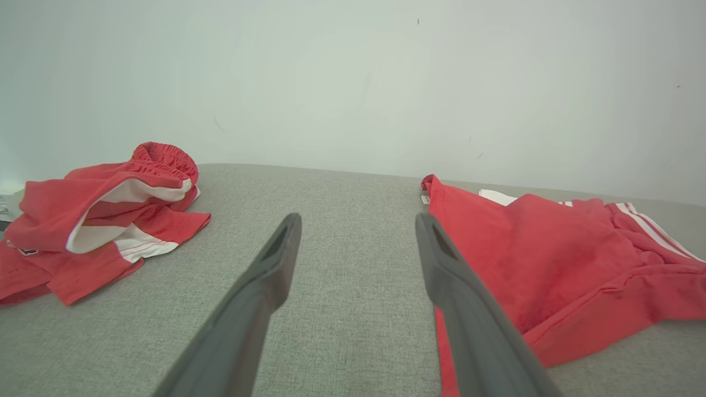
what is distance between the garment near 536,249 and the surface at 80,264
In mm, please.
Answer:
~380 mm
what is distance between the surface at 399,188 and the surface at 563,232
In mm, please.
Answer:
~211 mm
what is distance between the surface at 306,119 and the surface at 169,77
In mm, please.
Answer:
~286 mm
